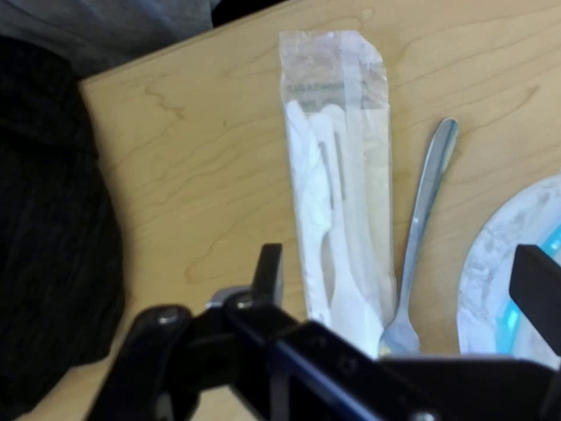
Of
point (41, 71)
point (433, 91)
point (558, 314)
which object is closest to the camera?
point (558, 314)

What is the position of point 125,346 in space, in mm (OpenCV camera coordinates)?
(-35, 31, 100)

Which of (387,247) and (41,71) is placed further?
(387,247)

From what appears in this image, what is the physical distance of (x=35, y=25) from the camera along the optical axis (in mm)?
197

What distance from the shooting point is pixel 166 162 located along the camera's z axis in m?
0.233

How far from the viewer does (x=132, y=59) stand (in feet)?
0.777

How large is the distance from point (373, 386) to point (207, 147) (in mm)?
178

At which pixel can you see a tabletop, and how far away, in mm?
(190, 152), 232 mm

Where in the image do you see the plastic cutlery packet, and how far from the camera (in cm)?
[343,199], 23.3 cm

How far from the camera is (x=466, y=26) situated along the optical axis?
0.219 metres

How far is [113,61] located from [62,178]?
0.069 m

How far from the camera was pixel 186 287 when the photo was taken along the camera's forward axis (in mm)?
248

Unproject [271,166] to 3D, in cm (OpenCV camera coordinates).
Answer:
(-0.5, -2.4, 23.4)

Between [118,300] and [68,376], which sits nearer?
[118,300]

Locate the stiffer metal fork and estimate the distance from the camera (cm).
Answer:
(416, 230), 24.2 cm

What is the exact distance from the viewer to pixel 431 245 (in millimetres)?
246

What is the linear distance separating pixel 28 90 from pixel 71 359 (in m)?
0.130

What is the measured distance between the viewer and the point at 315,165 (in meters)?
0.230

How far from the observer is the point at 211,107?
227 mm
